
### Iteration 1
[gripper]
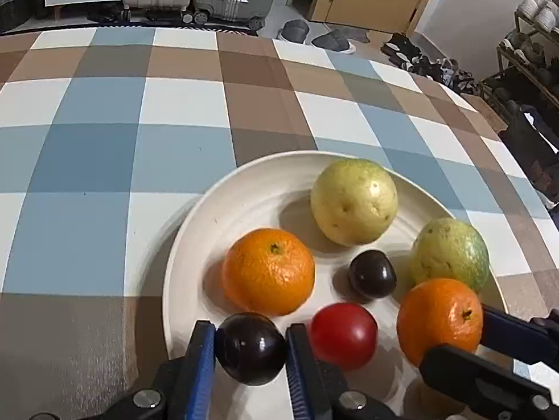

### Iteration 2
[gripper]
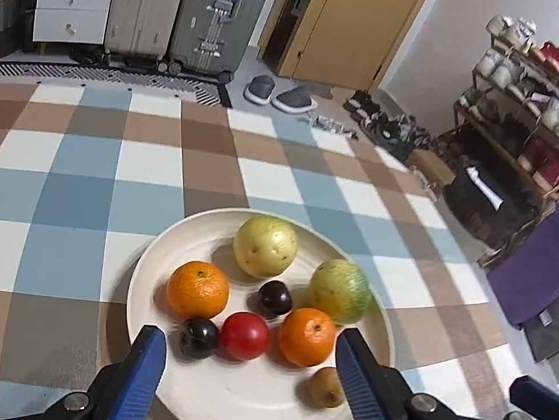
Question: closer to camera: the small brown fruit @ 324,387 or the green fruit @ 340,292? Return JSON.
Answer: {"answer": "small brown fruit"}

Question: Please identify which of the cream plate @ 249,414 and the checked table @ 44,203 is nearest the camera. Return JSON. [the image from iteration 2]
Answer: {"answer": "cream plate"}

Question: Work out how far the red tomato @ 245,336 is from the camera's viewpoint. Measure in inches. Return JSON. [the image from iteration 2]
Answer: {"answer_in": 8.5}

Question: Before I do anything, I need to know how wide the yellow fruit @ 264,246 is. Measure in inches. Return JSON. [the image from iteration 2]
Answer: {"answer_in": 1.9}

